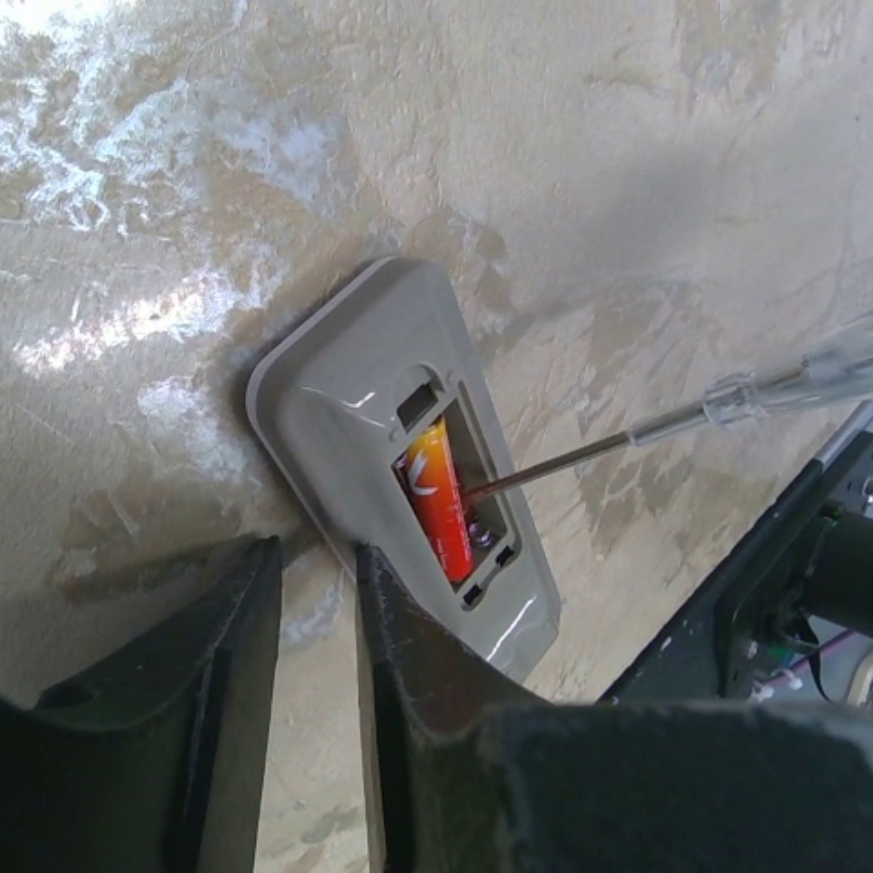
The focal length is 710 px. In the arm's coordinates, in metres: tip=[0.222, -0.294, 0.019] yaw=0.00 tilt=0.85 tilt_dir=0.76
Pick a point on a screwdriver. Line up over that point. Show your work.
Screwdriver: pixel (839, 362)
Going straight down, the gripper lands at: (290, 544)
Offset right in the image: about 0.045 m
Offset up in the image: about 0.048 m
Image right, in the arm's axes = (cos(yaw), sin(yaw)) = (cos(0.00), sin(0.00)) = (1.000, 0.000)
Image up, in the arm's axes = (-sin(yaw), cos(yaw)) = (0.000, 1.000)
Move = offset right * image right + offset up * image up = 0.045 * (1.000, 0.000) + 0.048 * (0.000, 1.000) = (0.045, 0.048) m
Target = tip + move = (0.222, -0.294) + (0.045, 0.048) = (0.267, -0.246) m
Length of the move = sqrt(0.045^2 + 0.048^2) = 0.066 m
Lined up before moving (within 0.02 m)? 0.066 >= 0.02, so no
